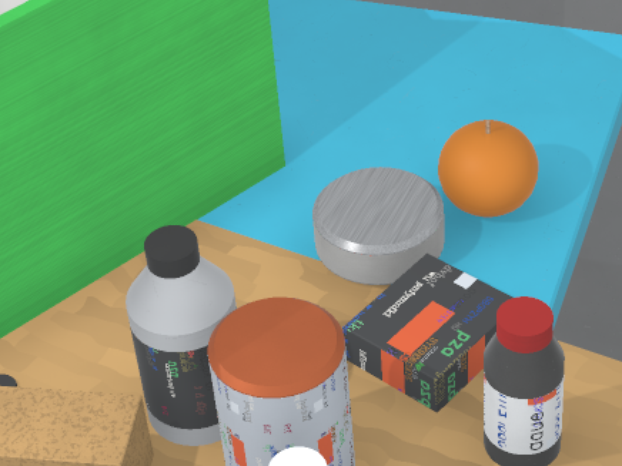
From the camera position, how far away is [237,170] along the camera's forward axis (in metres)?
1.119

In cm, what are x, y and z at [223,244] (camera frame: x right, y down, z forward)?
(-5.9, 0.8, 109.5)

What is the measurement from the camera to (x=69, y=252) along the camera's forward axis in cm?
104.7

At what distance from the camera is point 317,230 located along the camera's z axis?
1.054 meters

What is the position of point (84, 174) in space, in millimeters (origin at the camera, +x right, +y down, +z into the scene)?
(-143, -37, 1022)

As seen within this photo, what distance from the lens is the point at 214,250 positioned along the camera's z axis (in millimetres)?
1091

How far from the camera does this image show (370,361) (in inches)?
38.95

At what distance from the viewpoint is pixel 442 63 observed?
122.8 cm

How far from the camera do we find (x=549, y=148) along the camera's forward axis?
1145 mm

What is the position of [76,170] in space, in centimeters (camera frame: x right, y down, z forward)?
(-14.7, -3.9, 101.5)

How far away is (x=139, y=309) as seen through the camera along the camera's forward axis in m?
0.909

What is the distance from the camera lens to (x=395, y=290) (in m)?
1.009
